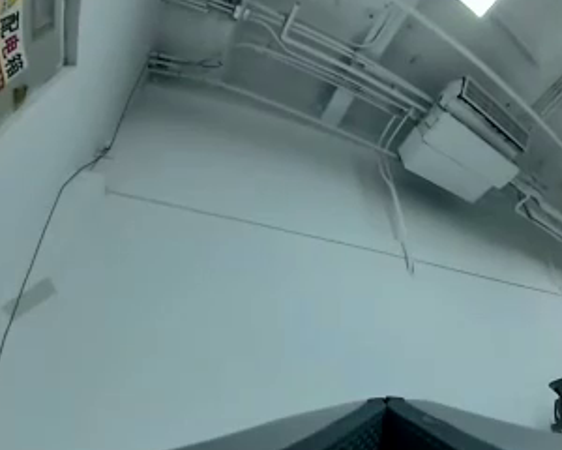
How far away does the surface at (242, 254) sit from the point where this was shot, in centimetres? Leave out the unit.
121.1
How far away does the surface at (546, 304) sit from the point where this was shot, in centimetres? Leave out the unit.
174.8
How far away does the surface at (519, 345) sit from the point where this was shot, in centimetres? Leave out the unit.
134.0
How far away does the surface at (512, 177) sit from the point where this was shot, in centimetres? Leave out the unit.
175.6
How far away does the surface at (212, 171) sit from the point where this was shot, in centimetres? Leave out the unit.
144.2
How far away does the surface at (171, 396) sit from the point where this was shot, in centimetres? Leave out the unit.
80.4
